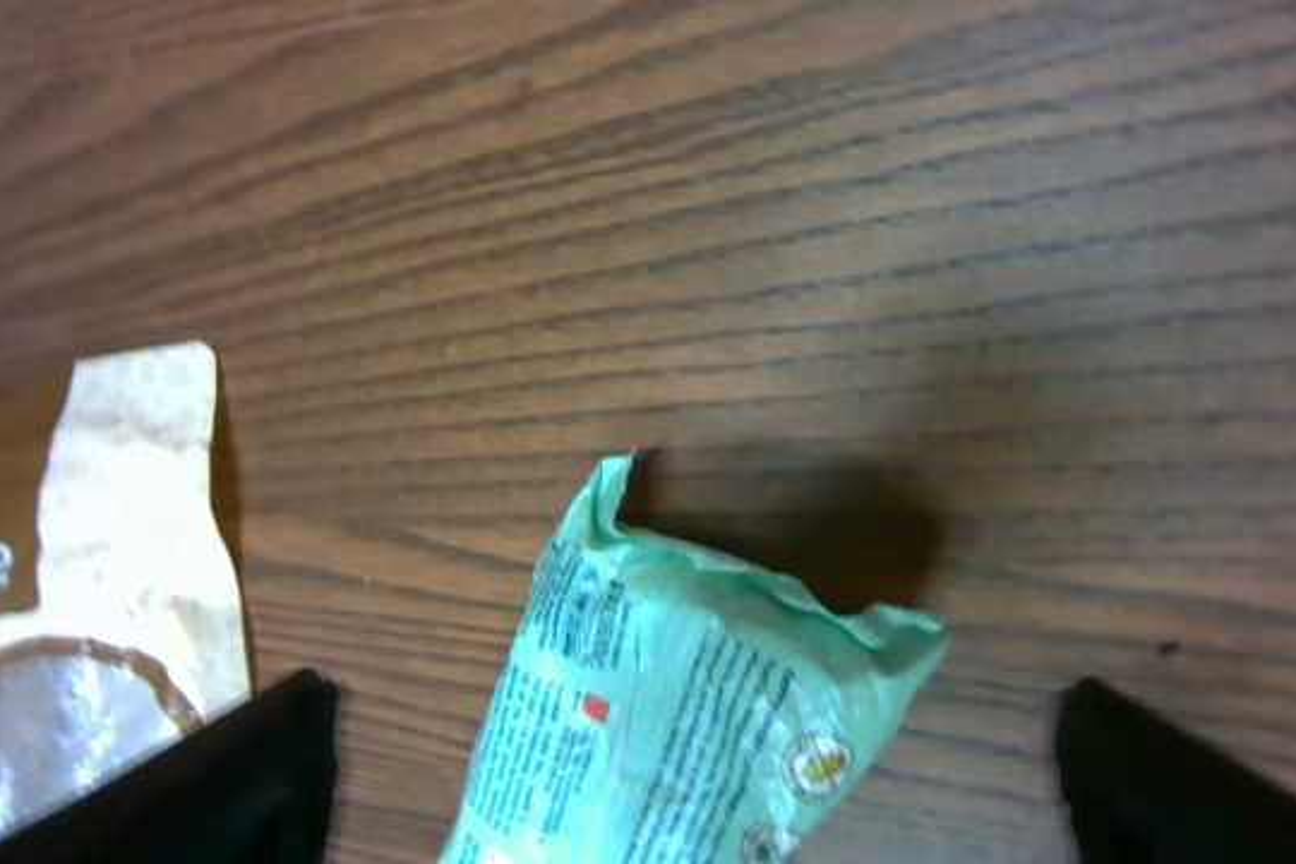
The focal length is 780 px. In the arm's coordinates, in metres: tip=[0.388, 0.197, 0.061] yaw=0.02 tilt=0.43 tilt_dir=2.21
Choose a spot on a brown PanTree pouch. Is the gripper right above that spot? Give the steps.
Brown PanTree pouch: pixel (104, 668)
Going straight down, the gripper lands at: (773, 623)
Error right in the image ≈ -0.176 m
Error up in the image ≈ -0.035 m
Image right, in the arm's axes = (cos(yaw), sin(yaw)) = (cos(0.02), sin(0.02)) = (1.000, 0.020)
Image up, in the arm's axes = (-sin(yaw), cos(yaw)) = (-0.020, 1.000)
Move = error right · image right + error up · image up = -0.176 · (1.000, 0.020) + (-0.035) · (-0.020, 1.000) = (-0.175, -0.039) m
New position = tip + move = (0.388, 0.197) + (-0.175, -0.039) = (0.213, 0.158) m
Length of the move = √((-0.175)² + (-0.039)²) = 0.179 m
Lined up (within 0.02 m)? 0.179 ≥ 0.02, so no
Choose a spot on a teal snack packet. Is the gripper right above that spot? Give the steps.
Teal snack packet: pixel (702, 704)
Going straight down, the gripper lands at: (773, 623)
Error right in the image ≈ -0.011 m
Error up in the image ≈ -0.014 m
Image right, in the arm's axes = (cos(yaw), sin(yaw)) = (cos(0.02), sin(0.02)) = (1.000, 0.020)
Image up, in the arm's axes = (-sin(yaw), cos(yaw)) = (-0.020, 1.000)
Move = error right · image right + error up · image up = -0.011 · (1.000, 0.020) + (-0.014) · (-0.020, 1.000) = (-0.011, -0.014) m
New position = tip + move = (0.388, 0.197) + (-0.011, -0.014) = (0.377, 0.183) m
Length of the move = √((-0.011)² + (-0.014)²) = 0.018 m
Lined up (within 0.02 m)? 0.018 < 0.02, so yes
